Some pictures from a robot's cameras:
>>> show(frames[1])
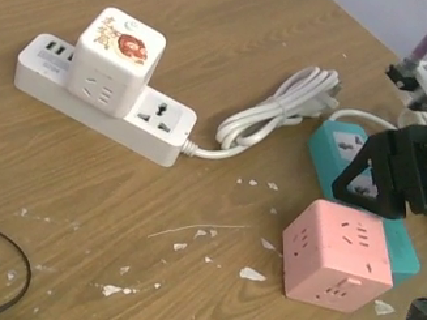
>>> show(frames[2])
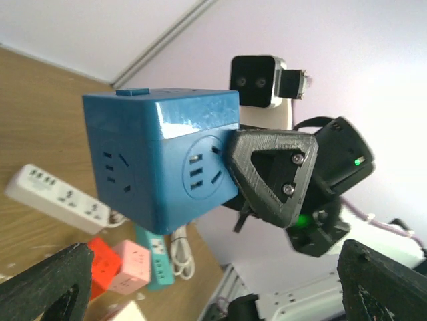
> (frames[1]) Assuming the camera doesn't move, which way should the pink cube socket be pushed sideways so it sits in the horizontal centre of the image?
Left.
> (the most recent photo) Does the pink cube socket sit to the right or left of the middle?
Left.
